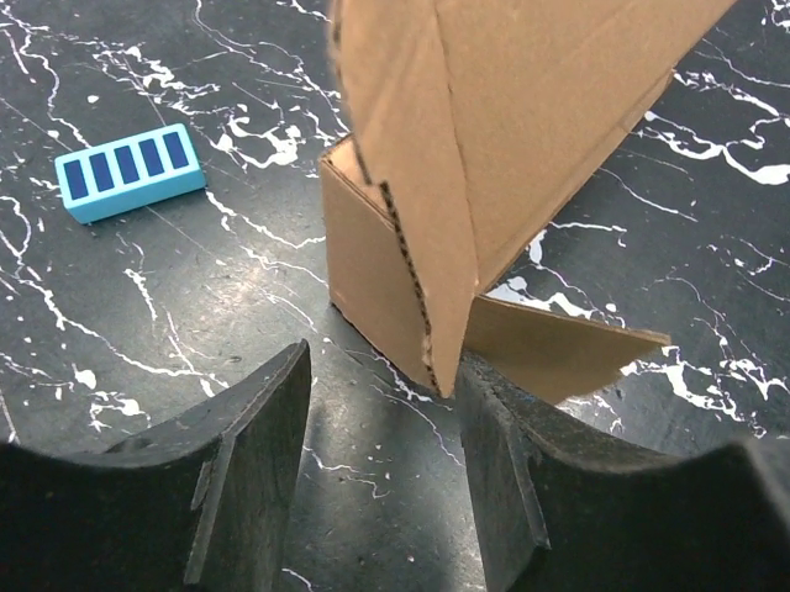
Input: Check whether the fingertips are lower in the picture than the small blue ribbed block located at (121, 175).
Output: yes
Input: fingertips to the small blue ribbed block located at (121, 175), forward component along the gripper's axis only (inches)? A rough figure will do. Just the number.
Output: 4
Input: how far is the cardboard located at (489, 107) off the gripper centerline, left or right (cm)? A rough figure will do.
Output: right: 2
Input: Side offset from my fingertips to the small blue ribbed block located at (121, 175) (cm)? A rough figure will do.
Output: left: 11
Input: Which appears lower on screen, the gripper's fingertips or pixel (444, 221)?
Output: the gripper's fingertips
